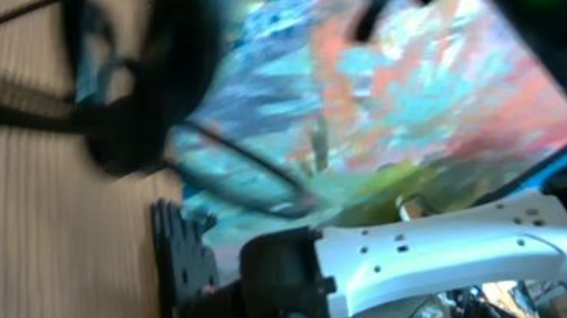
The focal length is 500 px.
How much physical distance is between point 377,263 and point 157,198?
0.912ft

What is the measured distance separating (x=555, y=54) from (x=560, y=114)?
4.411 ft

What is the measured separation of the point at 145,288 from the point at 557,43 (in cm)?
40.0

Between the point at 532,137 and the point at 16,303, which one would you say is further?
the point at 532,137

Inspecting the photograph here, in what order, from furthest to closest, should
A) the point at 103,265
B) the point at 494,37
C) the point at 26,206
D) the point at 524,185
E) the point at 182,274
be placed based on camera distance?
the point at 524,185 → the point at 494,37 → the point at 182,274 → the point at 103,265 → the point at 26,206

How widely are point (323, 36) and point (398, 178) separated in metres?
0.666

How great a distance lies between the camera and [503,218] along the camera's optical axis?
42.0 centimetres

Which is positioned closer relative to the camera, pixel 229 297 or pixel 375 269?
pixel 375 269

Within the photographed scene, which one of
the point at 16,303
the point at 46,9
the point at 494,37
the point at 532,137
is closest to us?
the point at 16,303

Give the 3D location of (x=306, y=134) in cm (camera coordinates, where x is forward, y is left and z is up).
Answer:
(124.4, -5.3, 6.1)

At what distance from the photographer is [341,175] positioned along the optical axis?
4.715ft

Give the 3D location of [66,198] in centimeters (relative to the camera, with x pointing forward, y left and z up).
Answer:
(45.7, 20.7, -3.8)

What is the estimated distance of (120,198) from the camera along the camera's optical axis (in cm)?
51.9

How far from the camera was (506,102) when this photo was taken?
1323 millimetres

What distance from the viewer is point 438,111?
4.243ft

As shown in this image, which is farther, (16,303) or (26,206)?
(26,206)

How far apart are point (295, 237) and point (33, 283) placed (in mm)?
218

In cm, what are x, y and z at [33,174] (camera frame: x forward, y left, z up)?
(43.6, 23.0, -1.4)

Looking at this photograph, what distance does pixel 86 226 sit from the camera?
46.0cm

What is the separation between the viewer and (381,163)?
144.2 cm

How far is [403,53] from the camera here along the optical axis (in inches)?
42.68

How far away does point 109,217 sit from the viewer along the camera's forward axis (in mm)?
492

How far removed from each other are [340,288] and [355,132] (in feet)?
2.997
